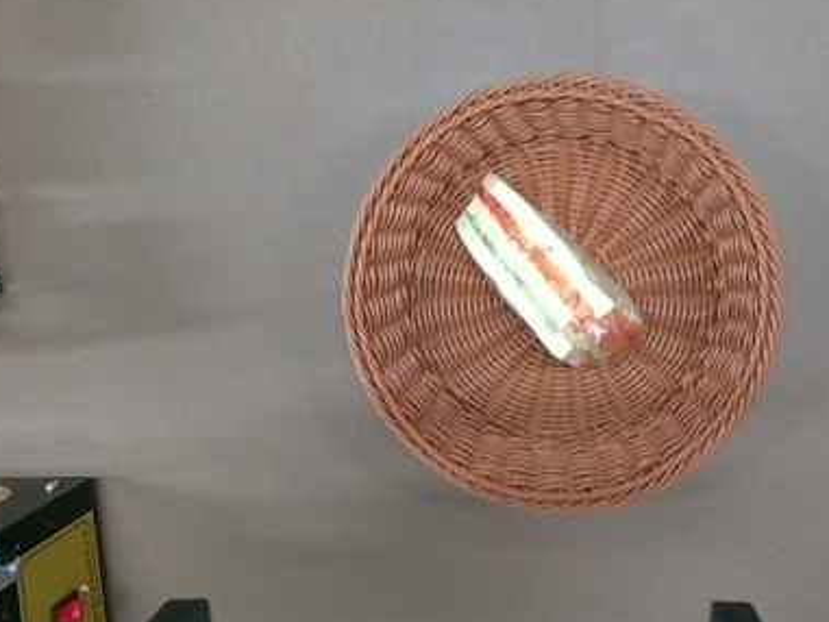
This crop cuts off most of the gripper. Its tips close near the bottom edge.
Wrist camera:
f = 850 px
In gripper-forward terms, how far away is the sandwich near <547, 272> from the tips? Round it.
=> 0.36 m
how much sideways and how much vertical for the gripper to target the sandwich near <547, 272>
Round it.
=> right: 0.02 m / up: 0.04 m
